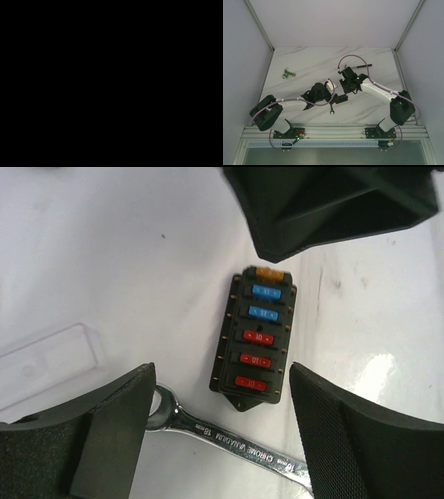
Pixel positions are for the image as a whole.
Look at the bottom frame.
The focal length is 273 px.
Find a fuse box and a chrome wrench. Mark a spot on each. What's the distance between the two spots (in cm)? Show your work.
Fuse box: at (255, 336), depth: about 18.1 cm
Chrome wrench: at (236, 440), depth: about 19.2 cm
Gap in the image plane: about 7.5 cm
Depth gap = 19.2 - 18.1 = 1.1 cm
Straight-line distance = sqrt(gap in the image plane^2 + depth gap^2) = sqrt(7.5^2 + 1.1^2) = 7.6 cm
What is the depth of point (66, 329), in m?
0.216
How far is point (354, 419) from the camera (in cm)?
8.2
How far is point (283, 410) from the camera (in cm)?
20.3
